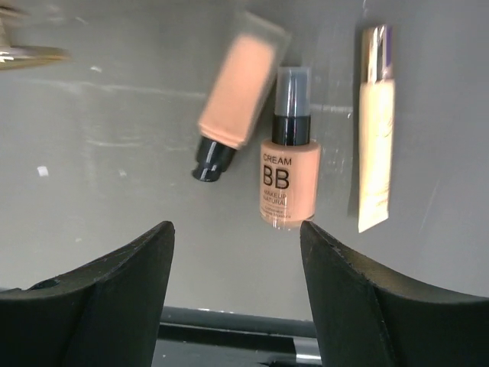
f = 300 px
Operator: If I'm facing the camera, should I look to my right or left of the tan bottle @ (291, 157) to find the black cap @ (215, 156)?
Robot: Right.
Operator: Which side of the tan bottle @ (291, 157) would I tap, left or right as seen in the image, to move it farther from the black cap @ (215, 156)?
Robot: Left.
